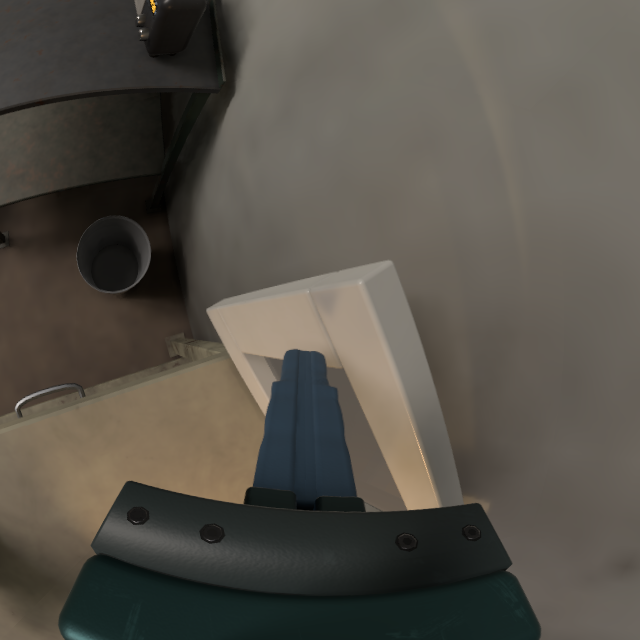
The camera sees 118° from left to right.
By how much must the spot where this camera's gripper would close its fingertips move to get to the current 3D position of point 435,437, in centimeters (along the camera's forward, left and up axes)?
(1.0, -8.1, -5.0)

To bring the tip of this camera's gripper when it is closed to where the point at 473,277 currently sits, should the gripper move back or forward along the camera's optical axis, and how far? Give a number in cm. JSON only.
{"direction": "forward", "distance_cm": 9.6}

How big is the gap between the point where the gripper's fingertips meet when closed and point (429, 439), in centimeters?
9.0

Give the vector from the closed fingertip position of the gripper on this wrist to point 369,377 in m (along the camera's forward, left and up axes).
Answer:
(0.005, -0.037, -0.008)

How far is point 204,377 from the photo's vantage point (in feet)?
1.160

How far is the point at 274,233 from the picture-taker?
20.00 inches

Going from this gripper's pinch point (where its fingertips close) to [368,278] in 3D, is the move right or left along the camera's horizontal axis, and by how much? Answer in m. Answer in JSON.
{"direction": "right", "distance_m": 0.031}

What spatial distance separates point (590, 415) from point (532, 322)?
10.3 centimetres

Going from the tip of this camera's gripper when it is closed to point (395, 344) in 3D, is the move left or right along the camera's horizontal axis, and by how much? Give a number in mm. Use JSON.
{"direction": "right", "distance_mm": 47}

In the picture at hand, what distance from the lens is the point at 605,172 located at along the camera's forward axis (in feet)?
0.463

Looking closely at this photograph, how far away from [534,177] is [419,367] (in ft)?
0.605

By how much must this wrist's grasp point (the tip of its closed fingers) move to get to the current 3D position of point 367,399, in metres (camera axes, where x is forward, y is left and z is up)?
(0.018, -0.038, -0.025)

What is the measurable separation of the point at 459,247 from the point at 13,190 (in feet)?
3.559

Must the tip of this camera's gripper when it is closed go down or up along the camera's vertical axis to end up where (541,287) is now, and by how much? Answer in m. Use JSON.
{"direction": "up", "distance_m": 0.051}

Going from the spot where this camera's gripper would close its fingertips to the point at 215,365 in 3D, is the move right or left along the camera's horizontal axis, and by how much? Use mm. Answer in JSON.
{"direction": "left", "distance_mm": 119}

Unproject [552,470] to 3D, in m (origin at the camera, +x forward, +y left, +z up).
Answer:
(0.224, -0.232, -0.150)

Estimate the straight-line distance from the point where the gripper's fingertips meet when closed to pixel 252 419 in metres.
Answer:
0.260

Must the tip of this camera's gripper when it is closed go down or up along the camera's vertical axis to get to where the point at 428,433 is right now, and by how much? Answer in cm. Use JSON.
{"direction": "down", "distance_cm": 4.4}

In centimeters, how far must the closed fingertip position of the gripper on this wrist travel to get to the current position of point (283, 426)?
7.0

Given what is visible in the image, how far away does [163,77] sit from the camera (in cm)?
40.5
